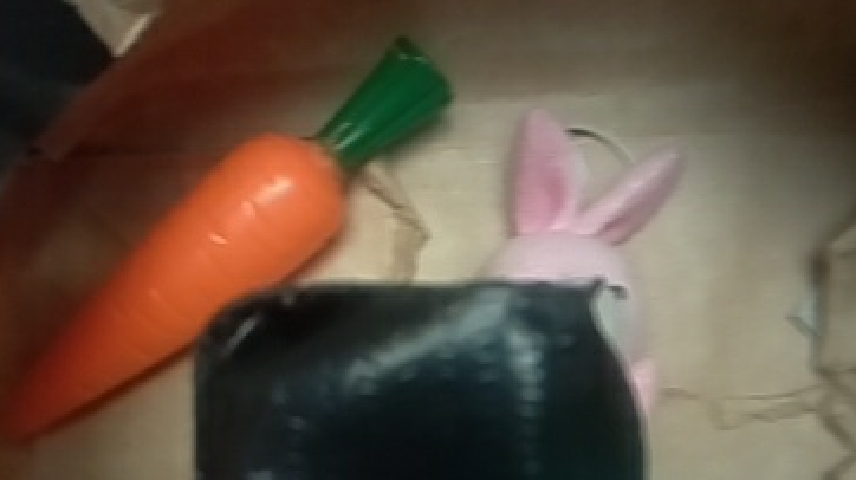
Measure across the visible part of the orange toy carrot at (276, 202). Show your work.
Physical size: about 13.1 cm
Edges: (0, 428), (436, 72)
Apparent size = sqrt((436 - 0)^2 + (428 - 72)^2) = 563 px
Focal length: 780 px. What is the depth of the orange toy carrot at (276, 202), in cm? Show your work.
Depth = focal length * physical size / apparent size = 780 * 13.1 / 563 = 18.1 cm
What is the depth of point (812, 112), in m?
0.18
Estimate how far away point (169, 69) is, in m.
0.18
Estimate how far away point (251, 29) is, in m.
0.18
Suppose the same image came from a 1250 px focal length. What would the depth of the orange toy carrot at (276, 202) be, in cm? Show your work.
Depth = focal length * physical size / apparent size = 1250 * 13.1 / 563 = 29.1 cm
